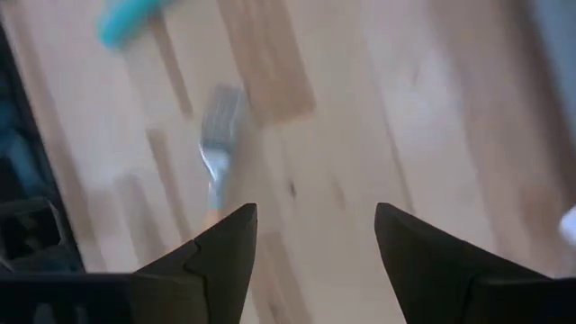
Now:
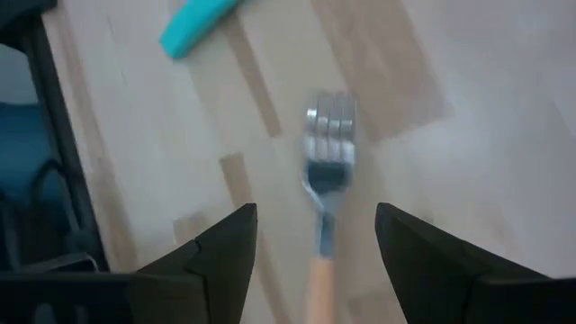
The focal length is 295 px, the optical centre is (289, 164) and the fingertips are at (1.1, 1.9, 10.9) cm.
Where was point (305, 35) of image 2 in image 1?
[213, 36]
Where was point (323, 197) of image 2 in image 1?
[215, 167]
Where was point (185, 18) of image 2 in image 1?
[114, 16]
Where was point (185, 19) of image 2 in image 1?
[114, 17]
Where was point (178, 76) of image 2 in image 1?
[114, 64]
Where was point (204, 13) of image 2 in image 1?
[129, 13]
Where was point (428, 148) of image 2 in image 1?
[297, 133]
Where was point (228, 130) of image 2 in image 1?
[152, 107]
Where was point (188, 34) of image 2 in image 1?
[120, 31]
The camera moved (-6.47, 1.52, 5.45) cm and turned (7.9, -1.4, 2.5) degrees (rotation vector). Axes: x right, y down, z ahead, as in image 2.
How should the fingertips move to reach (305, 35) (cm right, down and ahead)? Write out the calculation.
Same point in image 1: (213, 36)
Lens distortion: small
Without the rotation = (213, 36) rotated by (-7.9, 1.4, -2.5) degrees = (220, 86)
Parallax in x = 220 - 305 = -85 px
Pixels from centre = 220 - 289 = -69 px
Depth = (focal length · move right - pixels from centre · move ahead) / parallax = (295 · (-6.47) - (-69) · 5.45) / (-85) = (-1908.65 - (-376.05)) / (-85) = -1532.6 / (-85) = 18.0 cm
Right of the camera = (x - centre x) · depth / focal length = (305 - 289) · 18.0 / 295 = 1.0 cm
Down from the camera = (y - centre y) · depth / focal length = (35 - 164) · 18.0 / 295 = -7.9 cm
Offset = (right, down, depth) - fingertips = (1.0, -7.9, 18.0) - (1.1, 1.9, 10.9) = (-0.1, -9.8, 7.1) cm
Would the fingertips close on that exact spot? no
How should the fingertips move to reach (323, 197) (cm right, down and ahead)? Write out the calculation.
Same point in image 1: (215, 167)
Lens distortion: small
Without the rotation = (215, 167) rotated by (-7.9, 1.4, -2.5) degrees = (223, 211)
Parallax in x = 223 - 323 = -100 px
Pixels from centre = 223 - 289 = -66 px
Depth = (focal length · move right - pixels from centre · move ahead) / parallax = (295 · (-6.47) - (-66) · 5.45) / (-100) = (-1908.65 - (-359.7)) / (-100) = -1548.95 / (-100) = 15.5 cm
Right of the camera = (x - centre x) · depth / focal length = (323 - 289) · 15.5 / 295 = 1.8 cm
Down from the camera = (y - centre y) · depth / focal length = (197 - 164) · 15.5 / 295 = 1.7 cm
Offset = (right, down, depth) - fingertips = (1.8, 1.7, 15.5) - (1.1, 1.9, 10.9) = (0.7, -0.2, 4.6) cm
Would the fingertips close on that exact spot? no
